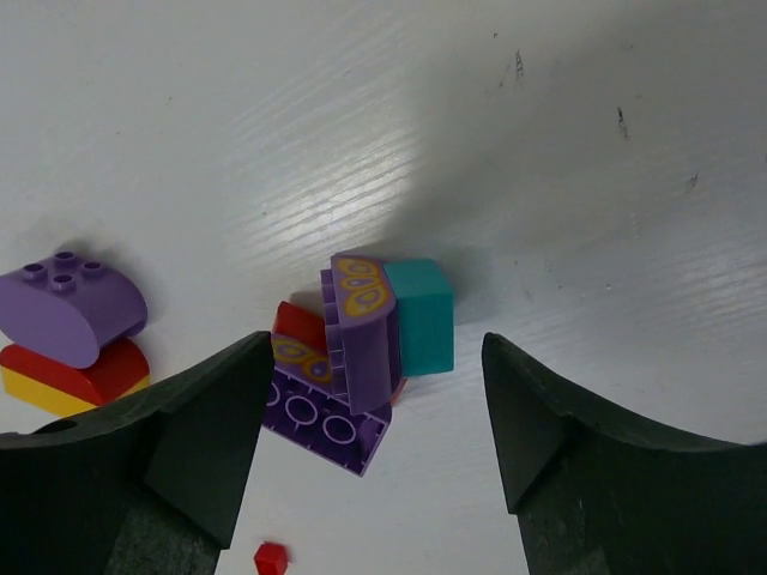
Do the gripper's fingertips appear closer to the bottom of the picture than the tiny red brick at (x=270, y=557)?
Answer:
no
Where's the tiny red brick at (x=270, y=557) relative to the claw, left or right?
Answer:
left
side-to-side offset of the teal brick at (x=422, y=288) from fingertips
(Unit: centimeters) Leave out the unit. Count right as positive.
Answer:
1.5
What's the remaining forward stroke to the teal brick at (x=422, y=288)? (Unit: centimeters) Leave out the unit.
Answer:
2.0
